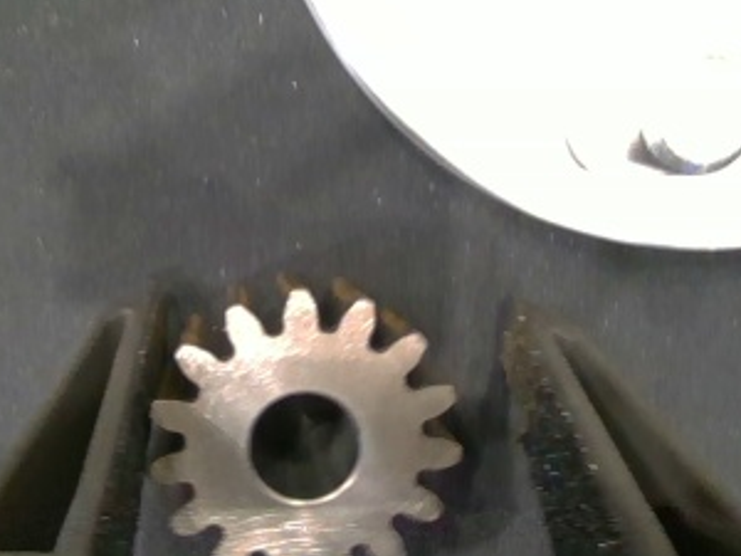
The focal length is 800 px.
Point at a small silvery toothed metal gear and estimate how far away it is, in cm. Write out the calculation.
Position in the image: (302, 460)
Edges: (186, 439), (450, 439)
Apparent span = 450 - 186 = 264 px
Real span ≈ 3.8 cm
Distance from the camera = focal length * real span / apparent span = 800 * 3.8 / 264 = 11.5 cm
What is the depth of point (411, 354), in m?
0.114
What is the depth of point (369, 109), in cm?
12.3
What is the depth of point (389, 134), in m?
0.124
